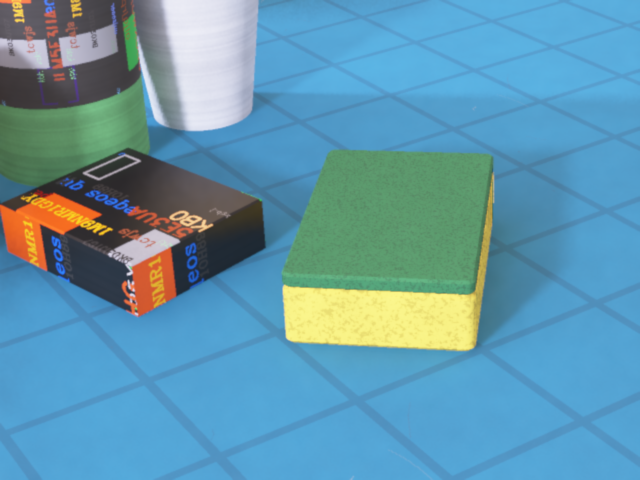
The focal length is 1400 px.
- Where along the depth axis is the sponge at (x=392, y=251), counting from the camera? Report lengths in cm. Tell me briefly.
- The sponge at (x=392, y=251) sits about 52.8 centimeters away.
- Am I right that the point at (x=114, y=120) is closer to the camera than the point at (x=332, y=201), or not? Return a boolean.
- false
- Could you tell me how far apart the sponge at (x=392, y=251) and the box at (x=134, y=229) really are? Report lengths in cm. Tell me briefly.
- 11.0 centimeters or so.
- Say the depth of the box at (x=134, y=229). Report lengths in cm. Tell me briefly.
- Close to 56.8 centimeters.
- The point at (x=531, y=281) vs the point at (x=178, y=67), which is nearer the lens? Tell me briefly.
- I'd say the point at (x=531, y=281).
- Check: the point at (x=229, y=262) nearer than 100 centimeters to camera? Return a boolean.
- true
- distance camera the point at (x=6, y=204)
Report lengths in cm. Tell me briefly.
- Maybe 59.4 centimeters.
